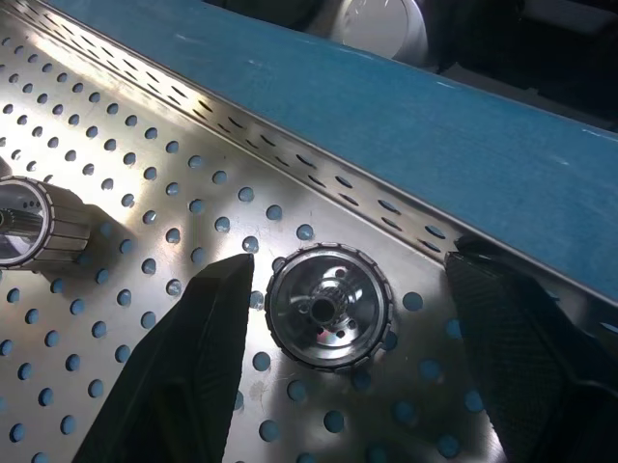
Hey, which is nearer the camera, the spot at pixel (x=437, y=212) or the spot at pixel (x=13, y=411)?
spot at pixel (x=437, y=212)
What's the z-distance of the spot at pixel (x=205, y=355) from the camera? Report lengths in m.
0.067
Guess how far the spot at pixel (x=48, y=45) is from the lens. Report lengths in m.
0.199
